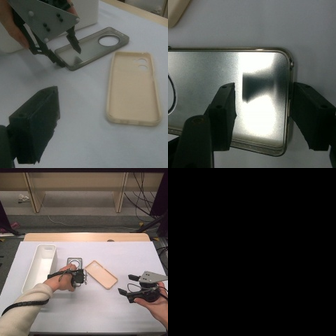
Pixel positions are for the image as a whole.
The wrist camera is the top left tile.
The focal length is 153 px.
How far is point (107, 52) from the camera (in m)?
0.338
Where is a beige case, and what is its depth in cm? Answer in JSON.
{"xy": [133, 87], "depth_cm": 26.8}
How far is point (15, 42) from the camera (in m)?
0.335
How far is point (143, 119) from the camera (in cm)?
22.4
